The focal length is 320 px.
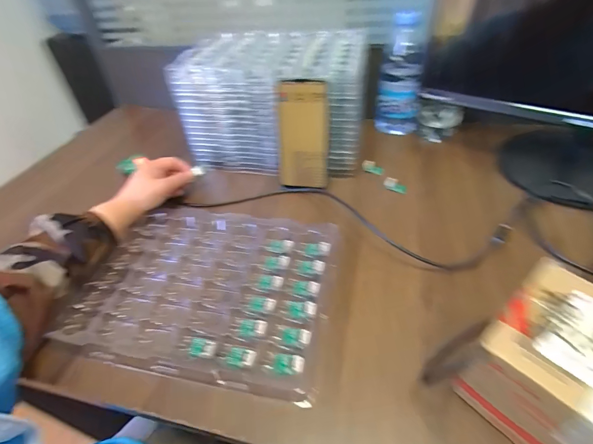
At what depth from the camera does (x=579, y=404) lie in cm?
18.7

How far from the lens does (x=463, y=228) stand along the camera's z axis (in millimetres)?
437

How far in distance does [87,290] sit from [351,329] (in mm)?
300

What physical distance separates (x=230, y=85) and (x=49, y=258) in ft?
1.03

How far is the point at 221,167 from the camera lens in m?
0.56

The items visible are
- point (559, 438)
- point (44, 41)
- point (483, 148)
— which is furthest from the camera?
point (44, 41)

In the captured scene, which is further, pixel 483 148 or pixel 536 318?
pixel 483 148

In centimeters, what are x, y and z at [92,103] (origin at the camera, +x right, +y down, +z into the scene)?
(-86.3, -50.2, 135.9)

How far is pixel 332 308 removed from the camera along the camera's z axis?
0.35 metres

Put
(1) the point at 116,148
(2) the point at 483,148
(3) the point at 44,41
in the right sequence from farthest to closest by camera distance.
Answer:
(3) the point at 44,41, (1) the point at 116,148, (2) the point at 483,148

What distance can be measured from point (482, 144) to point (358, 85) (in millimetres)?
282

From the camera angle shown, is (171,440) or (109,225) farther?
(171,440)

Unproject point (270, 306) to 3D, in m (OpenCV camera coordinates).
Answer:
(-0.028, 0.091, 0.346)

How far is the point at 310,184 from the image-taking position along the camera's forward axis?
0.50 m

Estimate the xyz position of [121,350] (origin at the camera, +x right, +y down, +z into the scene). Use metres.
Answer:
(-0.171, 0.126, 0.317)

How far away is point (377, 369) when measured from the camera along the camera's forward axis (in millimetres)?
313

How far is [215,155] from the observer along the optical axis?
21.64 inches

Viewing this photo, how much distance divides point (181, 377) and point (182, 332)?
44 mm

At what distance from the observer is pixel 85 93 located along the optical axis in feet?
4.31

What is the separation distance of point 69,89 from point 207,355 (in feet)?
4.81

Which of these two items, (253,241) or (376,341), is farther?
(253,241)

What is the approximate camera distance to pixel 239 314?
345 mm

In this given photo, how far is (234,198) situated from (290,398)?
0.30 metres
